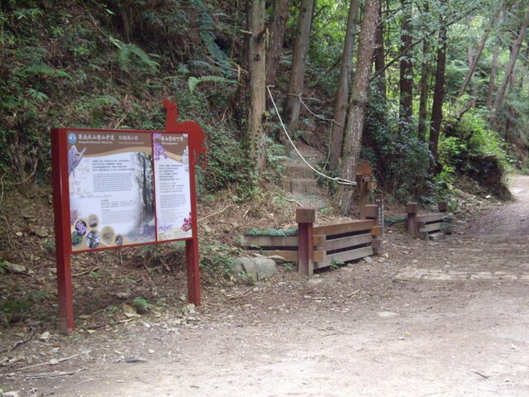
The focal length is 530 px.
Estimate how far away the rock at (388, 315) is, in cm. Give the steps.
Edges: (376, 314), (400, 315)
Actual size ≈ 26.2 cm
Apparent size = √((400 - 376)² + (315 - 314)²) = 24 px
Distance = focal length × actual size / apparent size = 530 × 26.2 / 24 = 578.6 cm
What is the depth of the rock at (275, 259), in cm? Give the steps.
Edges: (267, 256), (285, 260)
Actual size ≈ 28.3 cm
Apparent size = √((285 - 267)² + (260 - 256)²) = 18 px
Distance = focal length × actual size / apparent size = 530 × 28.3 / 18 = 833.3 cm
